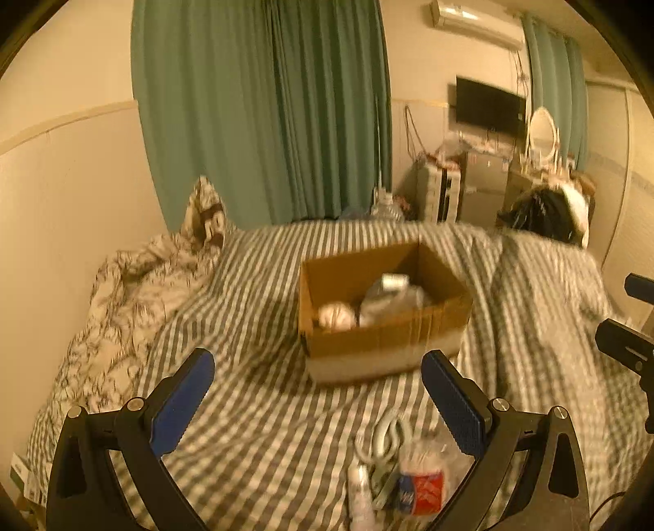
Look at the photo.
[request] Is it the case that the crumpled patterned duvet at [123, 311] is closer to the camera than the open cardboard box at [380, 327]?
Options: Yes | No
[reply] No
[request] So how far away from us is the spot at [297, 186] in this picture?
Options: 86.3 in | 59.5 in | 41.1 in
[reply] 86.3 in
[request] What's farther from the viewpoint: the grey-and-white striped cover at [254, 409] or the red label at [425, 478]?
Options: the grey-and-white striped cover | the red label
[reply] the grey-and-white striped cover
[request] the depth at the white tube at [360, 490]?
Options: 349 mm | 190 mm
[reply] 190 mm
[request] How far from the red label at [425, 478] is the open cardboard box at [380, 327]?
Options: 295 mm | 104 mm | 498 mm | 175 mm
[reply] 175 mm
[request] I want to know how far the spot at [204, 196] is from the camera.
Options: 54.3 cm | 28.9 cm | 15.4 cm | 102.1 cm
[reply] 54.3 cm
